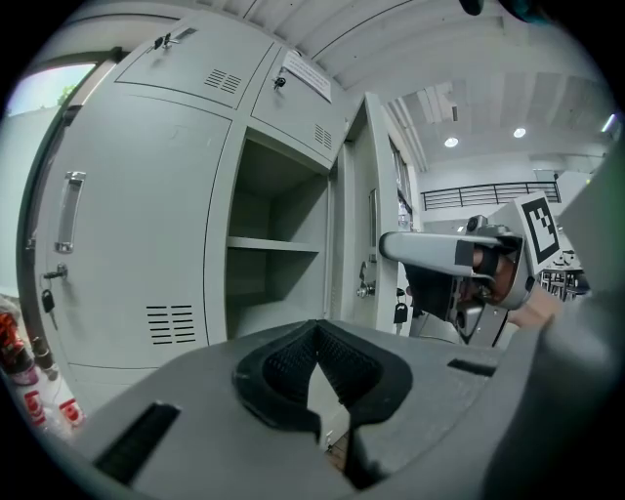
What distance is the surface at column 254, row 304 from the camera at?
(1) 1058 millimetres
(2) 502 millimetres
2

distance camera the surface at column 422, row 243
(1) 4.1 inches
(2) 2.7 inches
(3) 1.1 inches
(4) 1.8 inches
1

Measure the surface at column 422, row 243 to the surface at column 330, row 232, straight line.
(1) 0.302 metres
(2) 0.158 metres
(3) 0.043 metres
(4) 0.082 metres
1

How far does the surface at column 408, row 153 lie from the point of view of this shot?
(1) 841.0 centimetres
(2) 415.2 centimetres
2

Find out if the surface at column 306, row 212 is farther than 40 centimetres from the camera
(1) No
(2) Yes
2

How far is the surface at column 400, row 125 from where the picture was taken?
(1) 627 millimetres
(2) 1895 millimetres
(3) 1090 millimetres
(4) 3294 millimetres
4

